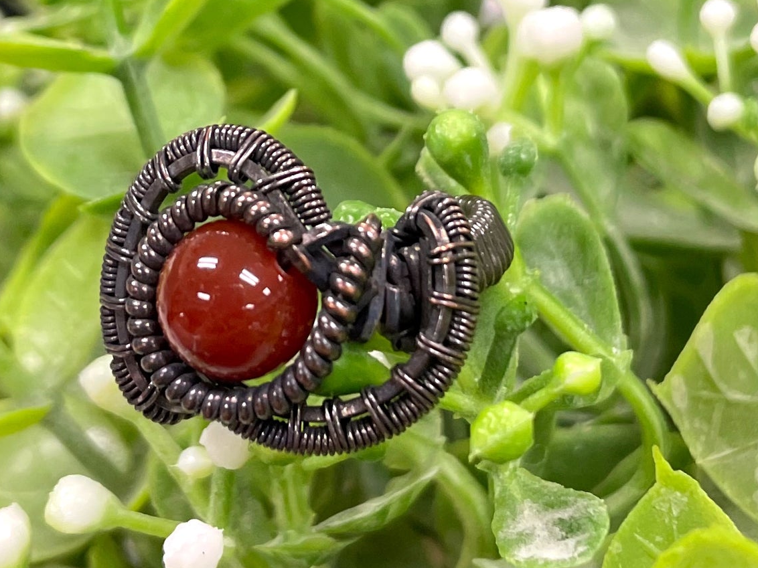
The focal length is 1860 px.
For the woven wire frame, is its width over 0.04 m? no
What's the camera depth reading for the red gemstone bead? 0.096 m
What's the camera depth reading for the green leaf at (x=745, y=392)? 0.104 m
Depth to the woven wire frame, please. 0.095 m
